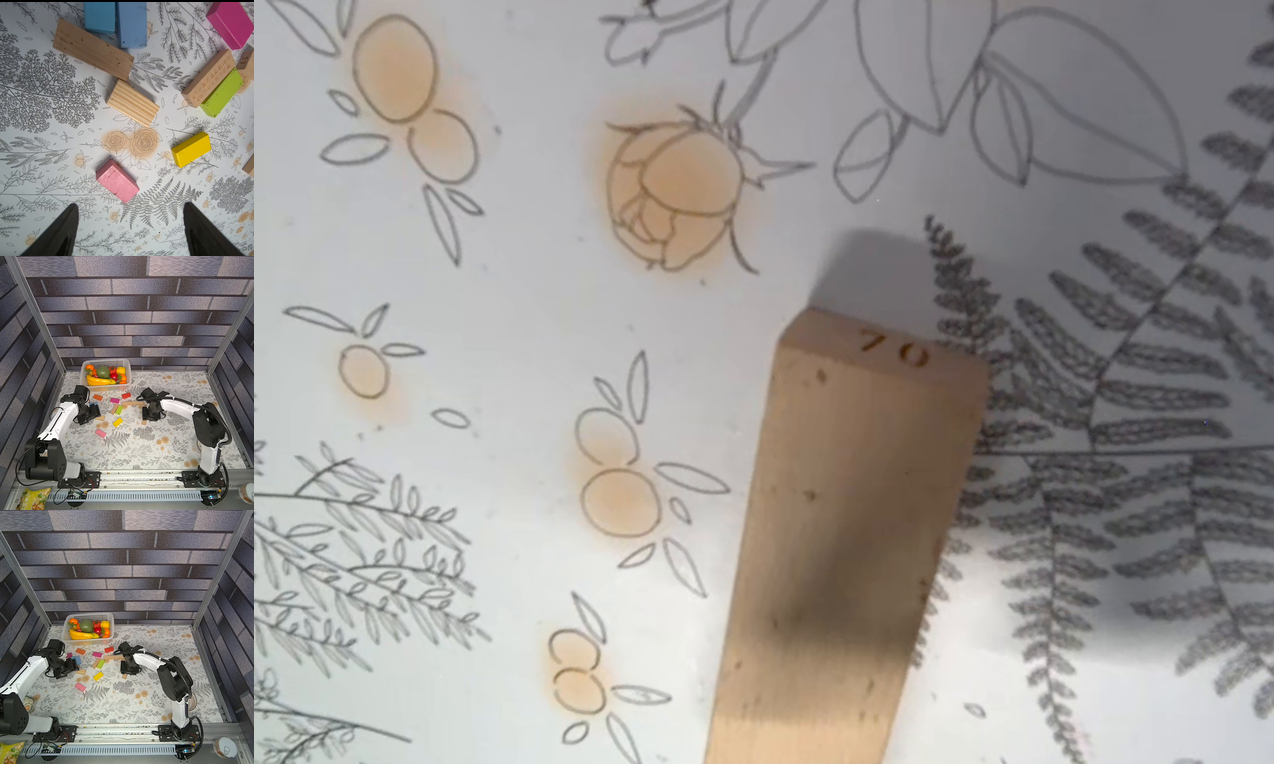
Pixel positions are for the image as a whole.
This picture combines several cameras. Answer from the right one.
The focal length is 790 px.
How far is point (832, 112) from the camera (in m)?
0.094
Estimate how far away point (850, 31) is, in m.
0.091
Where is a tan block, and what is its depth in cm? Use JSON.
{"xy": [844, 587], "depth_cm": 10.2}
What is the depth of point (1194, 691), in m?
0.112
